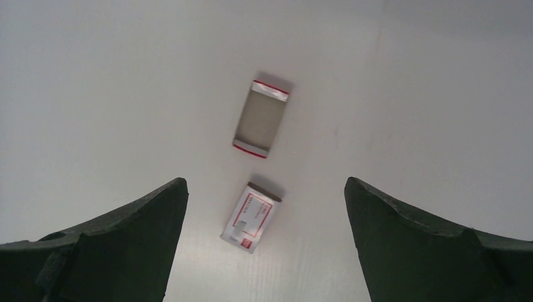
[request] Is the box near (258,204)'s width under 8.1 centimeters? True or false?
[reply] true
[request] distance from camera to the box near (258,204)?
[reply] roughly 27.5 centimeters
